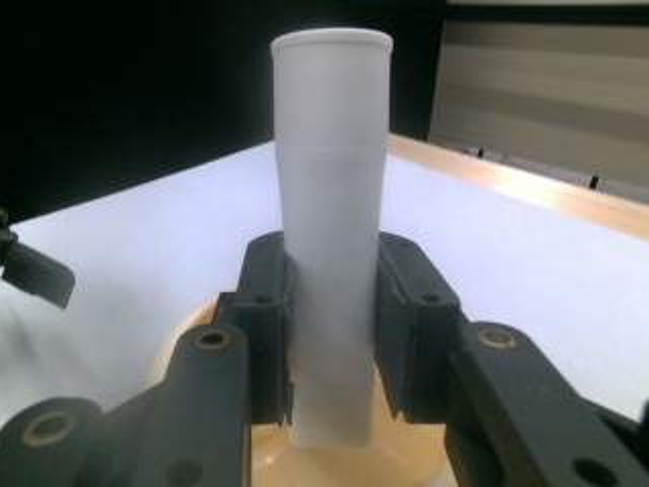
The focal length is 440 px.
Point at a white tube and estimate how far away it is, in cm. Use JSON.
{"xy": [331, 61], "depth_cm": 8.0}
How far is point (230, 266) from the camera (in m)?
0.326
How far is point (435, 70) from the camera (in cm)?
122.4
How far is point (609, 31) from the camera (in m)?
1.212
